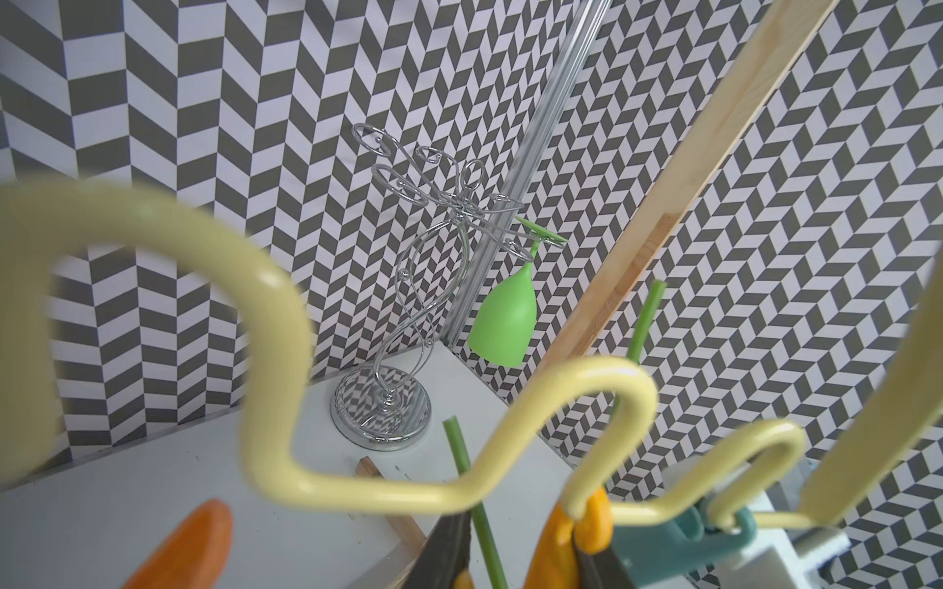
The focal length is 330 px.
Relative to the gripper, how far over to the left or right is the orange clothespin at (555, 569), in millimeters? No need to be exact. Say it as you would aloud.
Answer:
right twelve millimetres
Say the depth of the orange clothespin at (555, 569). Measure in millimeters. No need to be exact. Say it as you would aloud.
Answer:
sixty-nine millimetres
